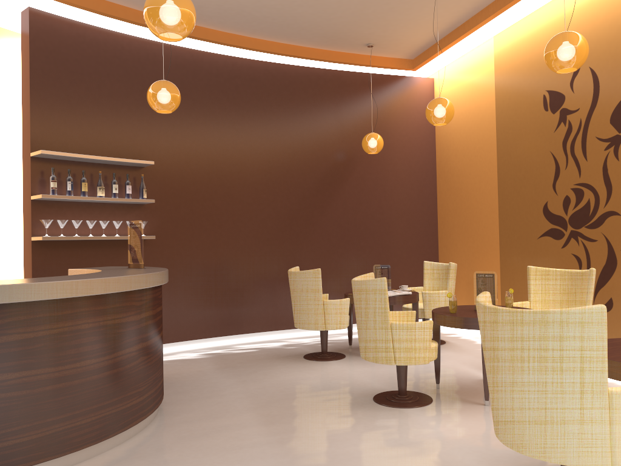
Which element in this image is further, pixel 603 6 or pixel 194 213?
pixel 194 213

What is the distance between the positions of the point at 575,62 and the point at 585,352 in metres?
2.52

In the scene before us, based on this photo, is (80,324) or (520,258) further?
(520,258)

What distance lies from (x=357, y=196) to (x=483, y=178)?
69.9 inches

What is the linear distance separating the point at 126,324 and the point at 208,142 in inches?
151

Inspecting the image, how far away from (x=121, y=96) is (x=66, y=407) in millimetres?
4174

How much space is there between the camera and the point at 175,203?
667 cm

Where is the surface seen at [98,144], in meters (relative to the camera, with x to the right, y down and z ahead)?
(-2.40, -1.00, 6.08)

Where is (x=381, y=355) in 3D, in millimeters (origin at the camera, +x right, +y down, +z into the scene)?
(539, 938, 4106)

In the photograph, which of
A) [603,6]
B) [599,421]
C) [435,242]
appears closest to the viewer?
[599,421]

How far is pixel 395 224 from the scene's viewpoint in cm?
807

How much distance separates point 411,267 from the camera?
8.13m

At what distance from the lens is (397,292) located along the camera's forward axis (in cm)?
601

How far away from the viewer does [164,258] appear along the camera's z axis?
6566mm

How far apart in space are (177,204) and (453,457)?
4.63 m

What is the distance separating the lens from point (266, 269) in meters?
7.31

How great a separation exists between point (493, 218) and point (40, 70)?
18.2 feet

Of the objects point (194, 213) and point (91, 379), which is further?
point (194, 213)

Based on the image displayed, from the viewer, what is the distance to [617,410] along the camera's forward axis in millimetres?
2143

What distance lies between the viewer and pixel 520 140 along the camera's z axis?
640cm

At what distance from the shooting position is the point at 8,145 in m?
6.11

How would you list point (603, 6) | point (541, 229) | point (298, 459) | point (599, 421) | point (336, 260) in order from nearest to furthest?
1. point (599, 421)
2. point (298, 459)
3. point (603, 6)
4. point (541, 229)
5. point (336, 260)

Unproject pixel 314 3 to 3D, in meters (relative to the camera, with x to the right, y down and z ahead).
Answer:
(0.04, -2.60, 6.09)
